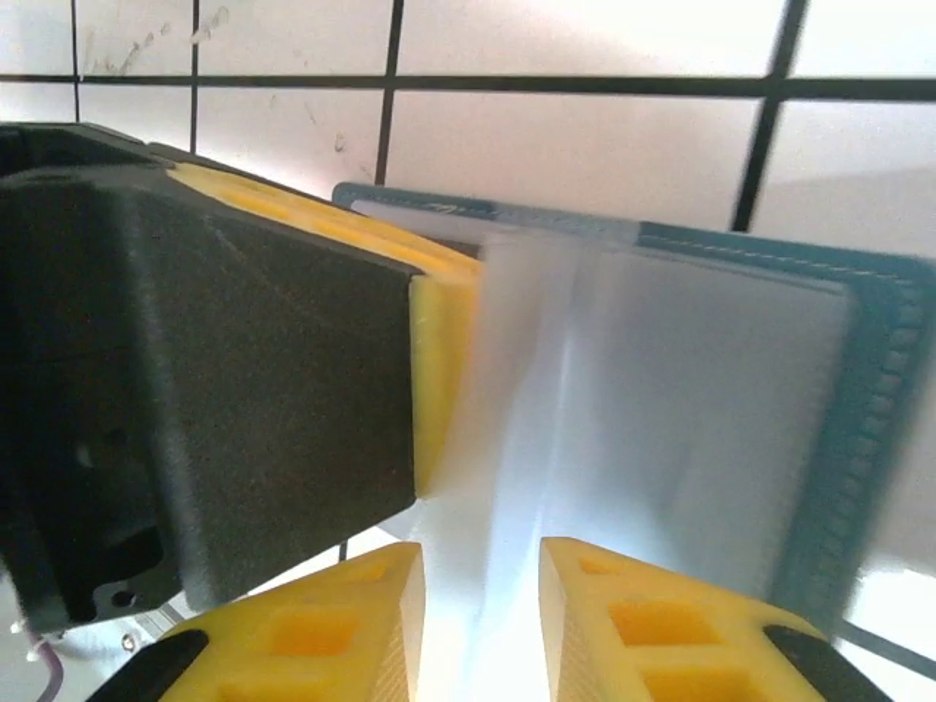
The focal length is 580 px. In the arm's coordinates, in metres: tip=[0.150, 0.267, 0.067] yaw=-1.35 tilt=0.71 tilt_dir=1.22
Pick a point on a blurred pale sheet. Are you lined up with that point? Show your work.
Blurred pale sheet: pixel (585, 439)
Spot straight below the gripper: (609, 483)
Gap right in the image ≈ -0.006 m
Gap up in the image ≈ 0.010 m
Image right, in the arm's axes = (cos(yaw), sin(yaw)) = (cos(-1.35), sin(-1.35)) = (0.219, -0.976)
Image up, in the arm's axes = (-sin(yaw), cos(yaw)) = (0.976, 0.219)
Move = gap right × image right + gap up × image up = -0.006 × (0.219, -0.976) + 0.010 × (0.976, 0.219) = (0.008, 0.008) m
Target = tip + move = (0.150, 0.267) + (0.008, 0.008) = (0.158, 0.275) m
Length of the move = √(0.008² + 0.008²) = 0.011 m
Lined up (within 0.02 m)? 0.011 < 0.02, so yes
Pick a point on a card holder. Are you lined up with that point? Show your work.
Card holder: pixel (879, 380)
Spot straight below the gripper: (609, 483)
Gap right in the image ≈ 0.051 m
Gap up in the image ≈ 0.026 m
Image right, in the arm's axes = (cos(yaw), sin(yaw)) = (cos(-1.35), sin(-1.35)) = (0.219, -0.976)
Image up, in the arm's axes = (-sin(yaw), cos(yaw)) = (0.976, 0.219)
Move = gap right × image right + gap up × image up = 0.051 × (0.219, -0.976) + 0.026 × (0.976, 0.219) = (0.037, -0.044) m
Target = tip + move = (0.150, 0.267) + (0.037, -0.044) = (0.187, 0.223) m
Length of the move = √(0.037² + (-0.044)²) = 0.057 m
Lined up (within 0.02 m)? 0.057 ≥ 0.02, so no
